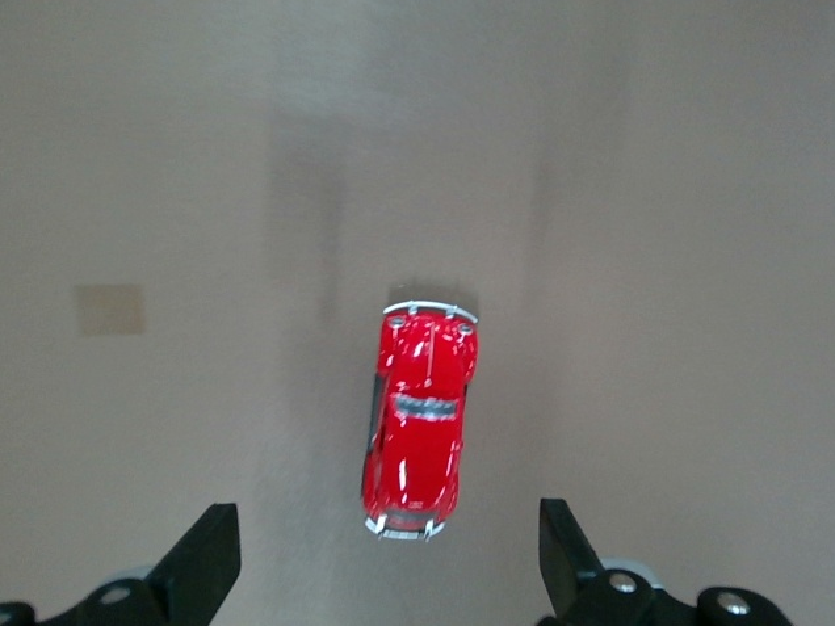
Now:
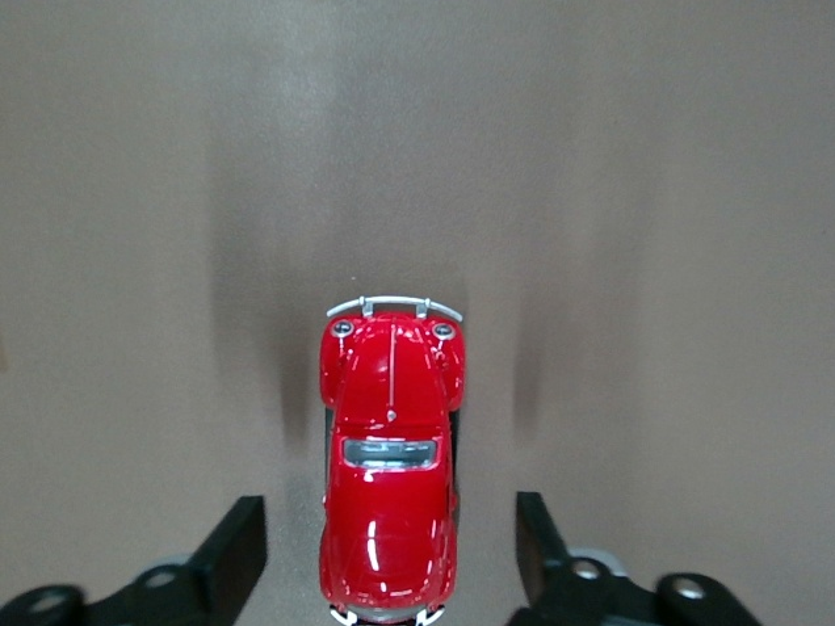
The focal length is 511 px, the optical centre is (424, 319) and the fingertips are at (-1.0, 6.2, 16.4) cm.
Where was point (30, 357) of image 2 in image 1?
[161, 325]
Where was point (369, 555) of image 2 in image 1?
[400, 478]
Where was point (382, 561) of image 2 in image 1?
[410, 482]
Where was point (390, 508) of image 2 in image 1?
[421, 446]
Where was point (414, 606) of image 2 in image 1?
[426, 515]
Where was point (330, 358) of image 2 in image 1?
[387, 342]
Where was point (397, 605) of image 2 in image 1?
[415, 513]
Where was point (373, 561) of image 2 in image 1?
[402, 482]
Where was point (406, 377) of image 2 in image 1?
[439, 359]
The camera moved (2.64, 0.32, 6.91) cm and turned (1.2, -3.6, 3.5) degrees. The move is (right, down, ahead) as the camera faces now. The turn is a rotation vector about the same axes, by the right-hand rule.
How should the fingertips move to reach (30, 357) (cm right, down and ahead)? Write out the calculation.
In image 1: (161, 325)
Lens distortion: small
Corrected for the turn = (161, 325) rotated by (-1.2, 3.6, -3.5) degrees = (201, 350)
Shift in x = 201 − 30 = 171 px
Pixels from centre = 201 − 424 = -223 px
Depth = (focal length × move right − pixels from centre × move ahead) / shift = (511 × 2.64 − (-223) × 6.91) / 171 = (1349.04 − (-1540.93)) / 171 = 2889.97 / 171 = 16.9 cm
Right of the camera ≈ -13.2 cm
Down from the camera ≈ 1.3 cm
From the fingertips = (right, down, depth) − fingertips = (-13.2, 1.3, 16.9) − (-1.0, 6.2, 16.4) = (-12.2, -4.9, 0.5) cm
Is that point where the fingertips would close? no
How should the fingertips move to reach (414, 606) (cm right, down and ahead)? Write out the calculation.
In image 1: (426, 515)
Lens distortion: small
Corrected for the turn = (426, 515) rotated by (-1.2, 3.6, -3.5) degrees = (471, 526)
Shift in y = 526 − 606 = -80 px
Pixels from centre = 526 − 319 = 207 px
Depth = (focal length × move down − pixels from centre × move ahead) / shift = (511 × 0.32 − 207 × 6.91) / (-80) = (163.52 − 1430.37) / (-80) = -1266.85 / (-80) = 15.8 cm
Right of the camera ≈ -0.3 cm
Down from the camera ≈ 9.0 cm
From the fingertips = (right, down, depth) − fingertips = (-0.3, 9.0, 15.8) − (-1.0, 6.2, 16.4) = (0.7, 2.8, -0.6) cm
Is that point where the fingertips would close? no
